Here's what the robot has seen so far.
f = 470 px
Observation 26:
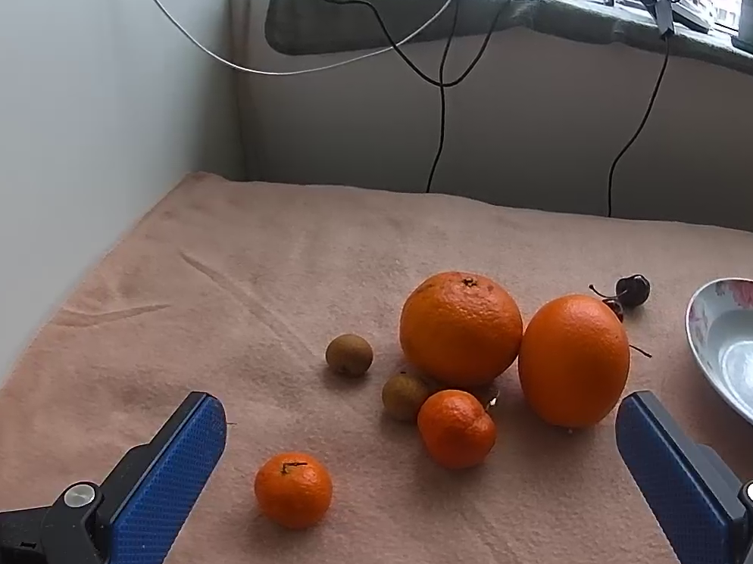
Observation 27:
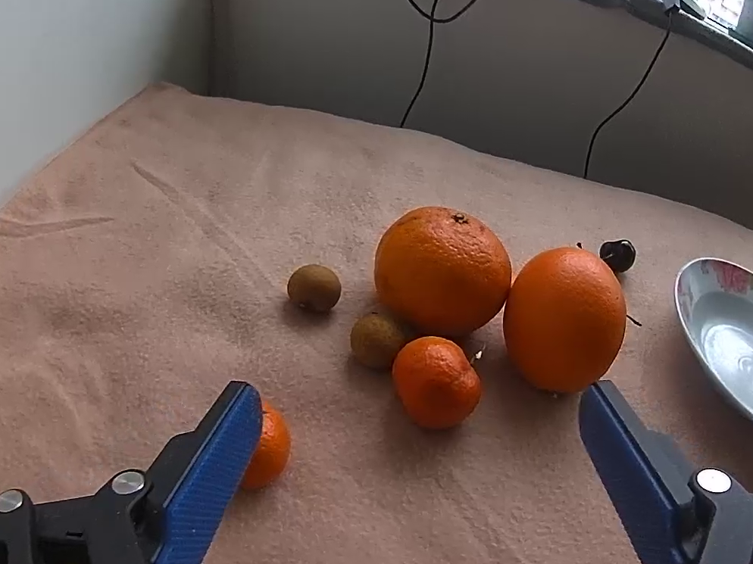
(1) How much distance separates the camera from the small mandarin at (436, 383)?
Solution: 18.8 centimetres
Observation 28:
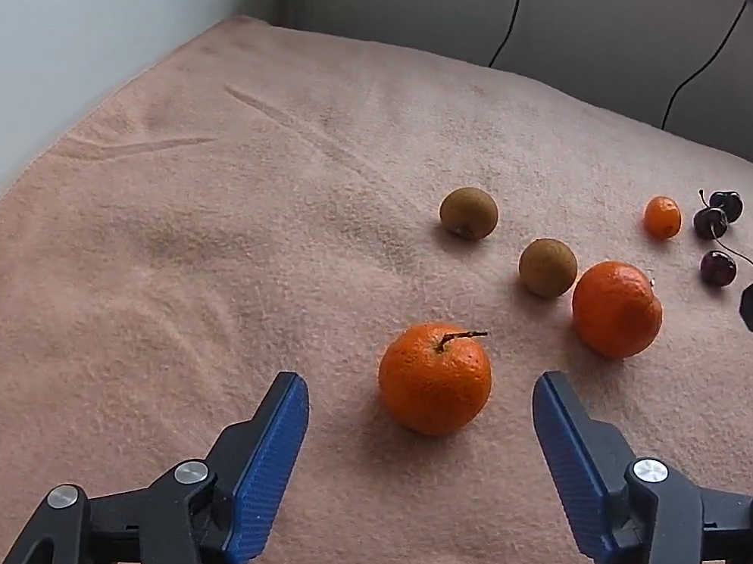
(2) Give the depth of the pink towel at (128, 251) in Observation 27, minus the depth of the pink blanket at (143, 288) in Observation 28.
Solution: 7.6 centimetres
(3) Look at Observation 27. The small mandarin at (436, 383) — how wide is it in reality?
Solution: 3.5 centimetres
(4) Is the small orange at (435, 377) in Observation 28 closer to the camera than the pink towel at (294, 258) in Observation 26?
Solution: yes
